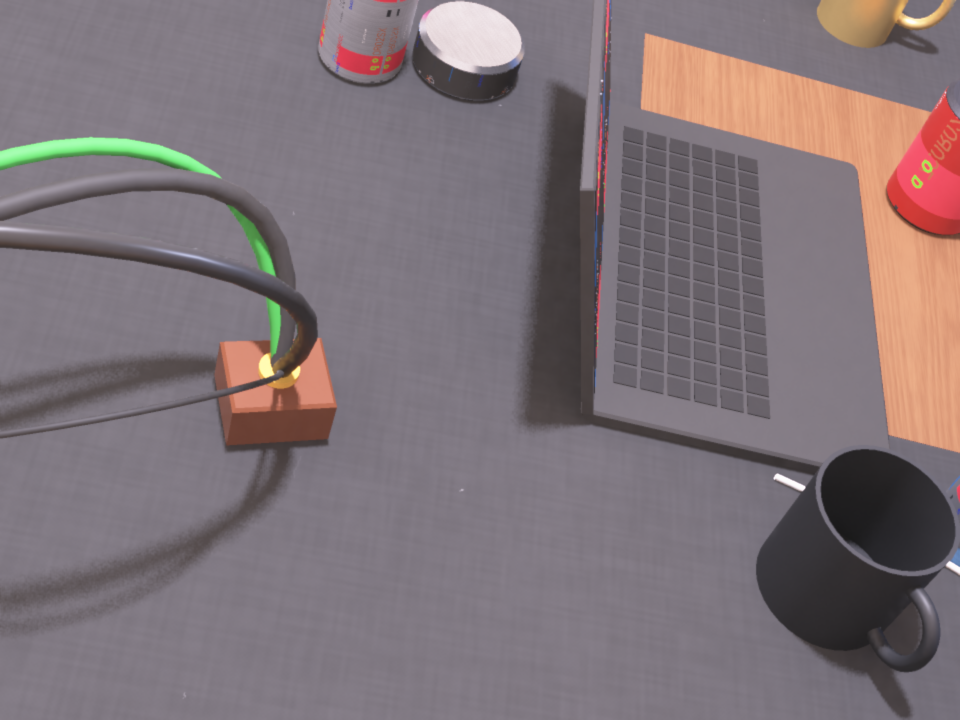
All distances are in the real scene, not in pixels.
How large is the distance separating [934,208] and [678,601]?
0.441 m

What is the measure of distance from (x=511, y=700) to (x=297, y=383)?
226 millimetres

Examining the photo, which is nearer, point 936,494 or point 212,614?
point 212,614

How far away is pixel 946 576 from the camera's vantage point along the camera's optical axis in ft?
3.103

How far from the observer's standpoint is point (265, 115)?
1.062 metres

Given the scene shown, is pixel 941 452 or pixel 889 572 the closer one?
pixel 889 572

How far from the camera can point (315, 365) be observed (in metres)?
0.881

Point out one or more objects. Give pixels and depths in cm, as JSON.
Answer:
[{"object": "laptop", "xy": [722, 286], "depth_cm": 104.8}]

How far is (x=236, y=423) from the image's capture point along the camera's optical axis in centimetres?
85.5

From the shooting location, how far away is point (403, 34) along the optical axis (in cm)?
108.5

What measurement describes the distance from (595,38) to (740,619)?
0.367 m

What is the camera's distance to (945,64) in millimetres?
1323

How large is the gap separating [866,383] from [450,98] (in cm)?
38.4

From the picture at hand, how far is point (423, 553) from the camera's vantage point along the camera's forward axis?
859 mm

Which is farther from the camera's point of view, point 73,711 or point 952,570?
point 952,570

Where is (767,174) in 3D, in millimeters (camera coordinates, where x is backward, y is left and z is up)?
(-1141, -227, 147)

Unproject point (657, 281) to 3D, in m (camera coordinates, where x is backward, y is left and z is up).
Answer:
(-1.034, -0.127, 0.056)

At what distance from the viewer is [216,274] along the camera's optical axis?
674 mm
